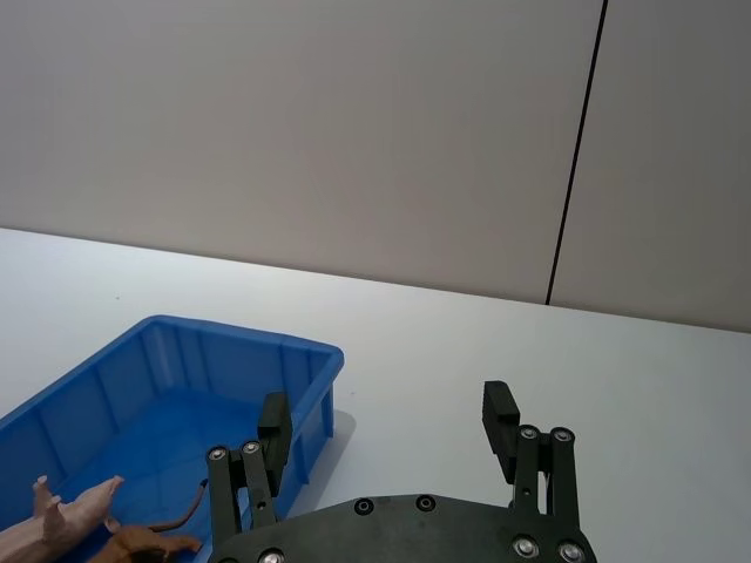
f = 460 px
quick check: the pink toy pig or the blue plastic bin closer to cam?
Should be the pink toy pig.
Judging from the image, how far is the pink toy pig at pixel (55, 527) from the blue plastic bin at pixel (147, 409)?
They're about 132 mm apart.
